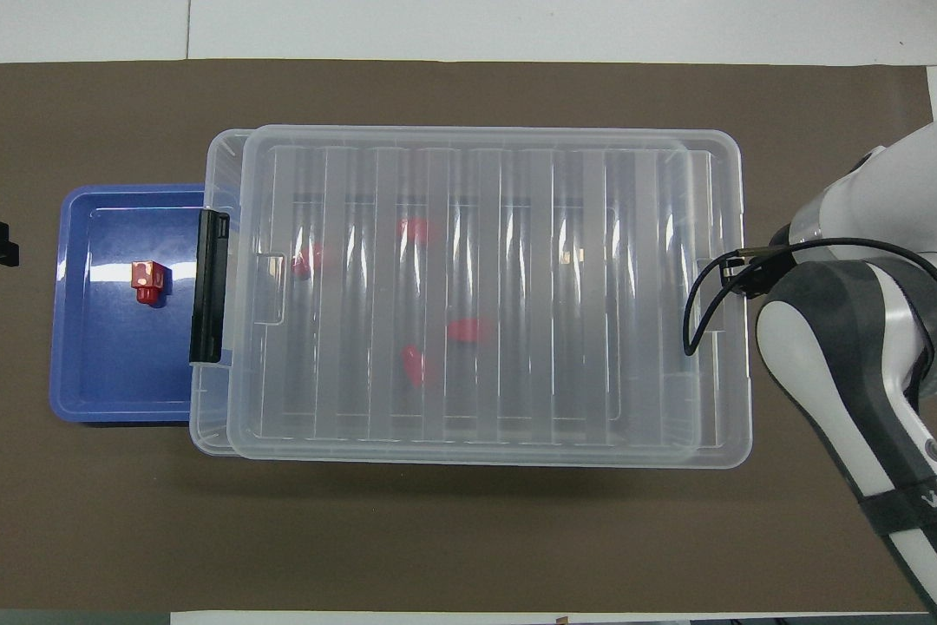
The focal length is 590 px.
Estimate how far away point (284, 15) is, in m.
0.917
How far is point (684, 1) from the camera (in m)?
0.916
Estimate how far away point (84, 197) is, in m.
0.849
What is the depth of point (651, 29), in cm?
91.1
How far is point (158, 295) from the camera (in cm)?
84.1
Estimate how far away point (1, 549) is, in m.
0.815
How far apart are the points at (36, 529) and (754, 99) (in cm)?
119.7
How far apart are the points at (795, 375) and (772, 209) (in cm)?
58.1
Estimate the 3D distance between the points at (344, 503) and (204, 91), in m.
0.638
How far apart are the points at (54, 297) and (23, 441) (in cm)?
20.7
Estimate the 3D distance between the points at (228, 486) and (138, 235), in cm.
38.8
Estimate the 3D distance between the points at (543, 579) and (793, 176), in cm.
68.6
